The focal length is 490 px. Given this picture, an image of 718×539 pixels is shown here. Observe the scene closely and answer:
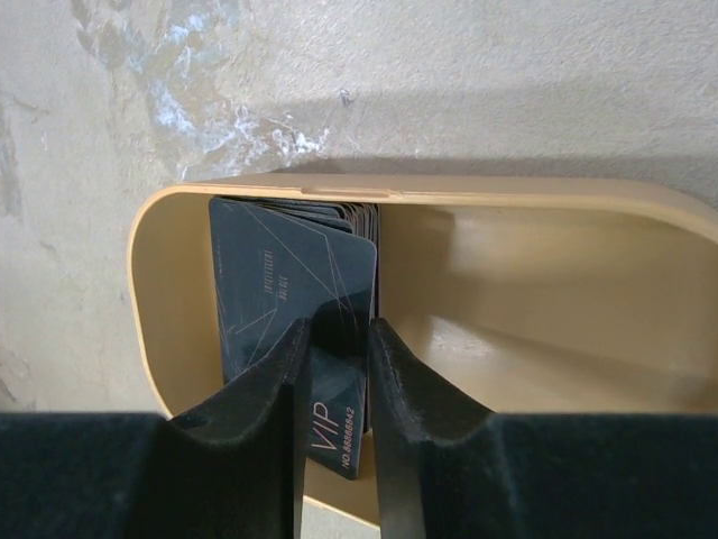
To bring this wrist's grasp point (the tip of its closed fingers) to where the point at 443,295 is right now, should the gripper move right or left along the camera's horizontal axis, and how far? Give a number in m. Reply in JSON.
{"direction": "right", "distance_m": 0.033}

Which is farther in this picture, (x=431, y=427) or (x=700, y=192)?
(x=700, y=192)

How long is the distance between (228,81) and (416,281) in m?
0.103

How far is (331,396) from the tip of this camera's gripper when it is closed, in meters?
0.023

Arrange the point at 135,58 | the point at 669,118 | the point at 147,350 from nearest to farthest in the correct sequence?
the point at 669,118
the point at 147,350
the point at 135,58

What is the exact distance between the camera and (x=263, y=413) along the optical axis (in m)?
0.077

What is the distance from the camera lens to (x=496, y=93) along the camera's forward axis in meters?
0.136

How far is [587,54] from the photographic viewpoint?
12.3 centimetres

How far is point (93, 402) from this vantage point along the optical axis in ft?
1.006

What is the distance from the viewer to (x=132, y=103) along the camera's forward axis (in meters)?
0.212

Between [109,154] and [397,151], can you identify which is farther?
[109,154]

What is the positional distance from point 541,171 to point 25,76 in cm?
26.2

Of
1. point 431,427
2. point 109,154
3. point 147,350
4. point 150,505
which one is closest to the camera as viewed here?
point 150,505

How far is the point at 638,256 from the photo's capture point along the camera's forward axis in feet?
0.412

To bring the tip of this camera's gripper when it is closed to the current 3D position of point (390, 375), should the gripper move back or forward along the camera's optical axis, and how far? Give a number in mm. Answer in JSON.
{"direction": "back", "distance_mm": 52}

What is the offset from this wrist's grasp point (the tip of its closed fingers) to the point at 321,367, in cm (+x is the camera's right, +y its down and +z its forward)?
(-0.6, 1.3, 0.2)

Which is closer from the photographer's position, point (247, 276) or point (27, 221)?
point (247, 276)

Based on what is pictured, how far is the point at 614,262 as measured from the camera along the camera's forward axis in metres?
0.129

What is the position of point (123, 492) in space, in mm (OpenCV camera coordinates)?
(-15, 14, 31)

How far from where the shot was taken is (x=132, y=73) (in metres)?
0.207

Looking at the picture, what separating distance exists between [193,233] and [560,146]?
124mm

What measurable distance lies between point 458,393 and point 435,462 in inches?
1.78

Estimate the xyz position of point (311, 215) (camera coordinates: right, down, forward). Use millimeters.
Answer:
(-14, -15, 138)

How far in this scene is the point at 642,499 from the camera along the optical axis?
0.102 ft

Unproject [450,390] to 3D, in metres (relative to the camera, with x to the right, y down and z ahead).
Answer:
(0.017, 0.022, 0.090)

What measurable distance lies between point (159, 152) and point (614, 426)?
0.706 feet
